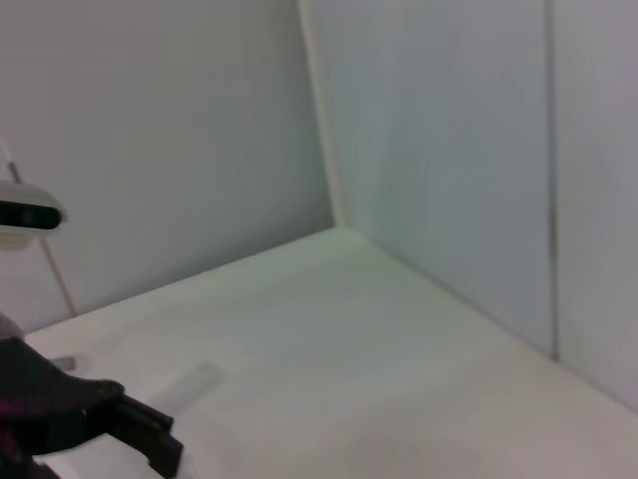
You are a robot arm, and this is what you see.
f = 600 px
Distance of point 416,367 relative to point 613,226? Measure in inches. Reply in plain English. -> Just about 8.8 inches.
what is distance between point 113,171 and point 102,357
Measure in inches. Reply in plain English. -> The distance is about 8.3 inches.
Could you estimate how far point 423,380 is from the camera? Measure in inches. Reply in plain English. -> Estimated at 22.1 inches.
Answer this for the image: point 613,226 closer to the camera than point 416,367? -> Yes
